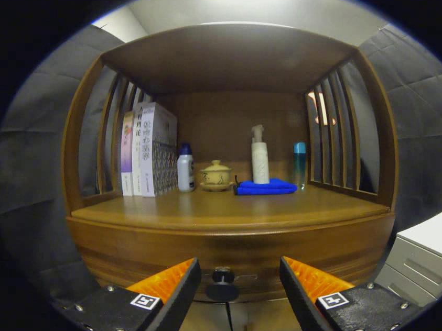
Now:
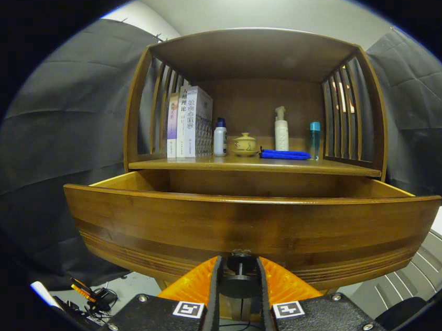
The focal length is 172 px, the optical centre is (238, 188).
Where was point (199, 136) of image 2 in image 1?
[159, 168]
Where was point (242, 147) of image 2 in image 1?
[212, 181]
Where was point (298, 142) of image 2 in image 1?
[278, 167]
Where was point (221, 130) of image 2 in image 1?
[185, 158]
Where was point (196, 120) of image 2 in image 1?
[153, 148]
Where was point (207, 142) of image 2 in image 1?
[170, 174]
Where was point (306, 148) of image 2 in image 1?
[289, 174]
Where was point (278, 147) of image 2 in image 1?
[257, 177]
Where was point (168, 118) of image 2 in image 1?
[121, 144]
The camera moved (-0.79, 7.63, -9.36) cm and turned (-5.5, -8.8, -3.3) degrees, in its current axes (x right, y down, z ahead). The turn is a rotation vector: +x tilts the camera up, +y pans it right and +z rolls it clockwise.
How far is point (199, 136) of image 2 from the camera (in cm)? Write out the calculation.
Match in image 1: (159, 168)
Lens distortion: too large to triangulate
Depth by eye: about 48.7 cm
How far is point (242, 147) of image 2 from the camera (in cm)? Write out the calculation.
Match in image 1: (212, 181)
Lens distortion: too large to triangulate
Depth by eye: about 50.8 cm
